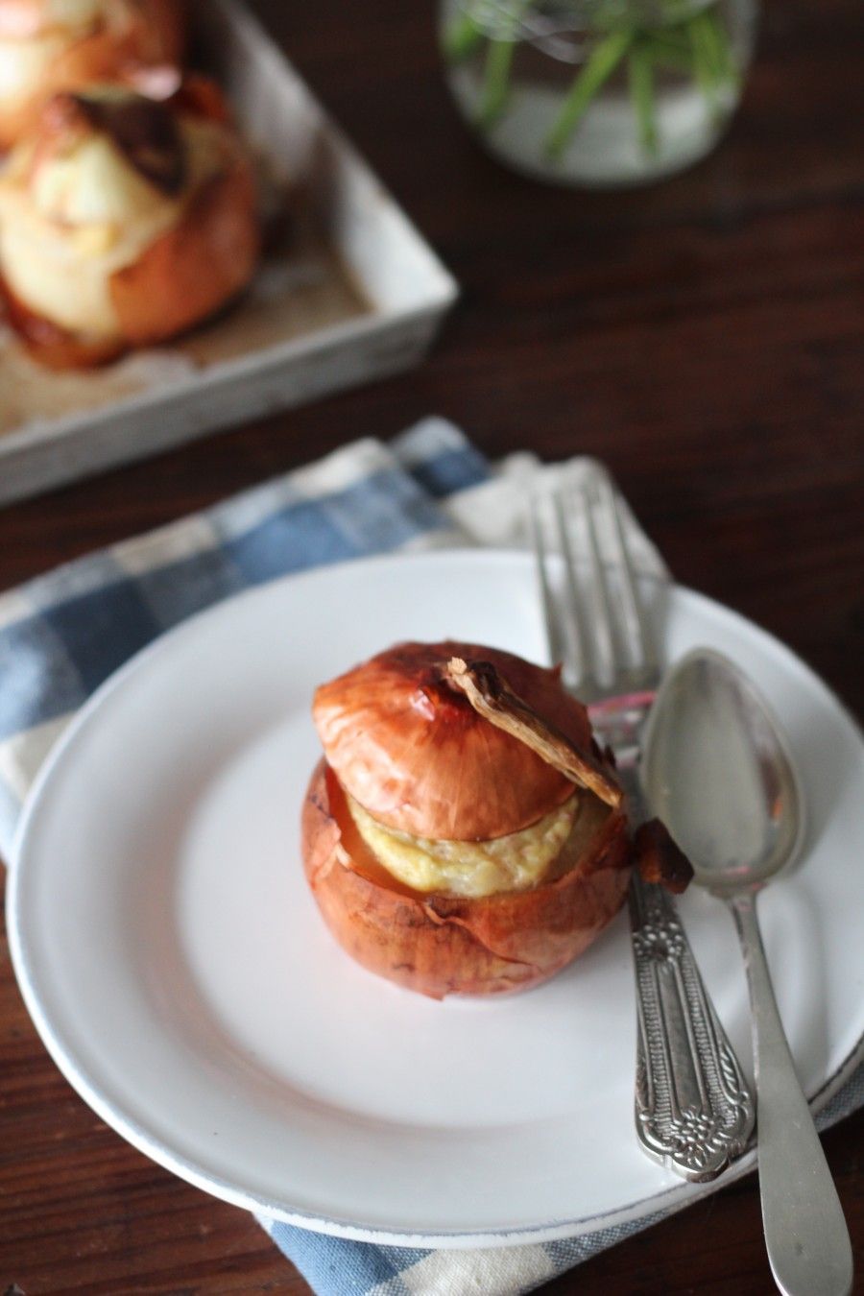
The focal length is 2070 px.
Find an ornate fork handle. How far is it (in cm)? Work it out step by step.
Position in the image: (675, 1010)
Edge pixels: (616, 699), (703, 1181)
Apparent size = sqrt((703 - 616)^2 + (1181 - 699)^2) = 490 px
Real size ≈ 10.8 cm
Depth = focal length * real size / apparent size = 2070 * 10.8 / 490 = 45.6 cm
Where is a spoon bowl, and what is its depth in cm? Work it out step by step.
Position in the image: (723, 775)
Edge pixels: (689, 654), (754, 887)
Apparent size = sqrt((754 - 689)^2 + (887 - 654)^2) = 242 px
Real size ≈ 6.0 cm
Depth = focal length * real size / apparent size = 2070 * 6.0 / 242 = 51.3 cm
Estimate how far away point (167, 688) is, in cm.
53.9
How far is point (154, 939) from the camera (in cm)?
49.6
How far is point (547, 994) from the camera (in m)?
0.483
